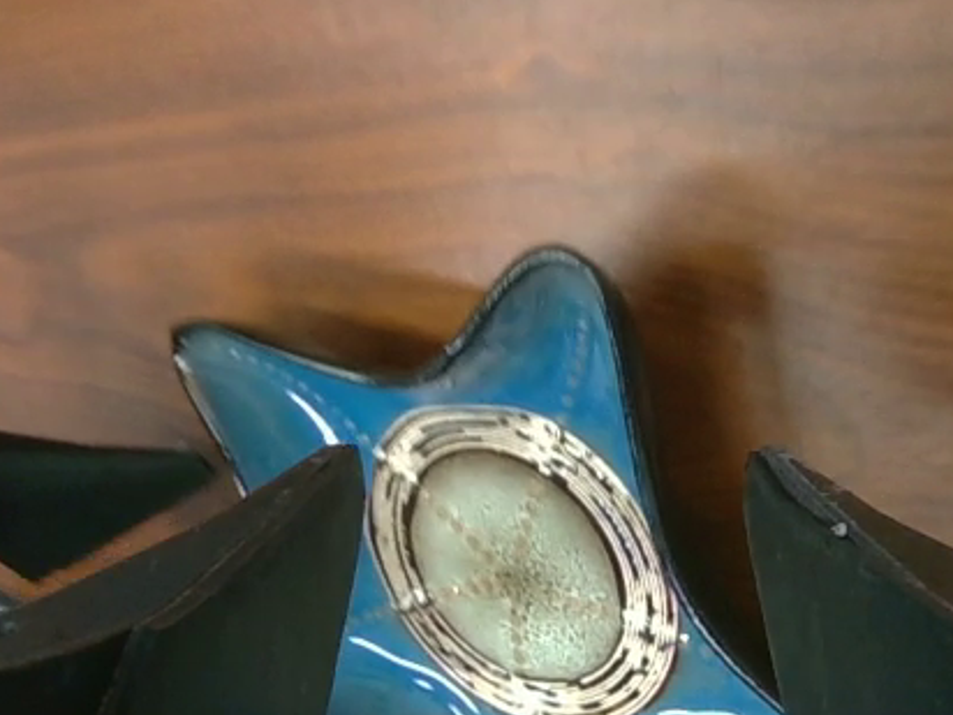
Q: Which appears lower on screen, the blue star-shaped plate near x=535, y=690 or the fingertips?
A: The blue star-shaped plate near x=535, y=690
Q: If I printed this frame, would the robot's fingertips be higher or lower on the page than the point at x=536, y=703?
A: Higher
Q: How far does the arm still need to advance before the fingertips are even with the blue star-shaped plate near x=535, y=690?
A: Around 0.5 inches
